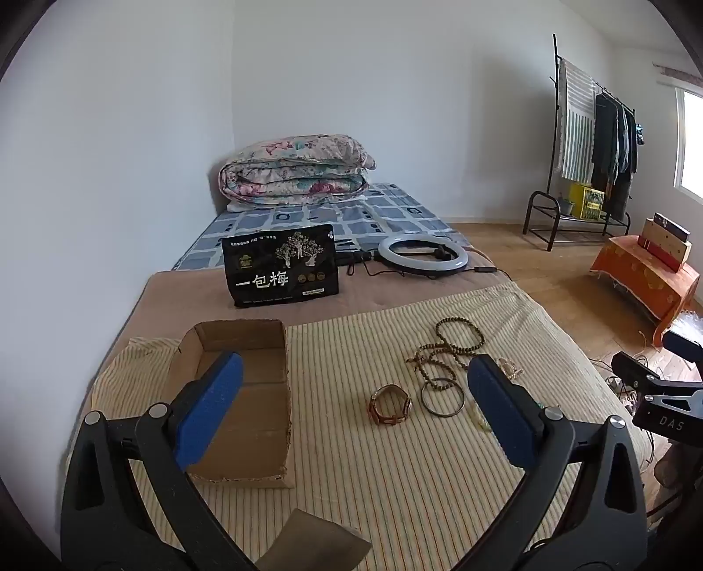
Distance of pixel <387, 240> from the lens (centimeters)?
78.4 centimeters
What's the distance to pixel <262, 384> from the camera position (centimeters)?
37.0 centimeters
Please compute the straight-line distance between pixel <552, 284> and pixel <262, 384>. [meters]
1.511 meters
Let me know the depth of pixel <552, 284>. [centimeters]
121.1 centimeters
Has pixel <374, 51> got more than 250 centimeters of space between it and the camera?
no
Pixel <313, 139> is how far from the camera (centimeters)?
114.1 centimeters
